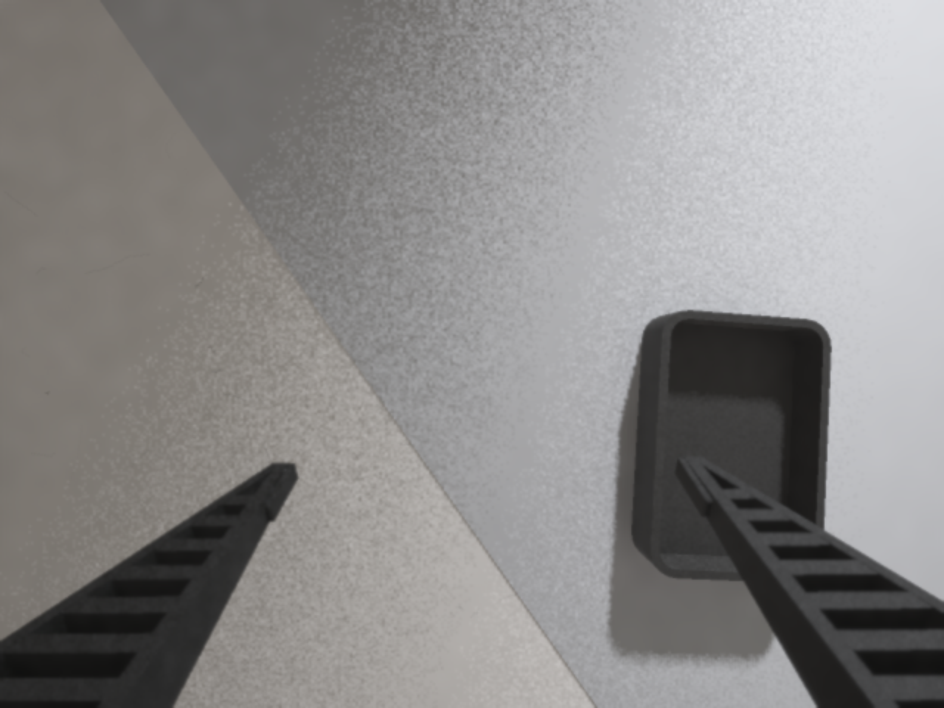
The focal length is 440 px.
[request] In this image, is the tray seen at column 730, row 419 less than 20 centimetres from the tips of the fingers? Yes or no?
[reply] Yes.
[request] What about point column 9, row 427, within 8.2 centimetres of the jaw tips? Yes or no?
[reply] No.
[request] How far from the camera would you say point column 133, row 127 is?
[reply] 17.1 centimetres.
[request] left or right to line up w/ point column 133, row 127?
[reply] Left.
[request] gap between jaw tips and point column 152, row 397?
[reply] 13.5 centimetres.
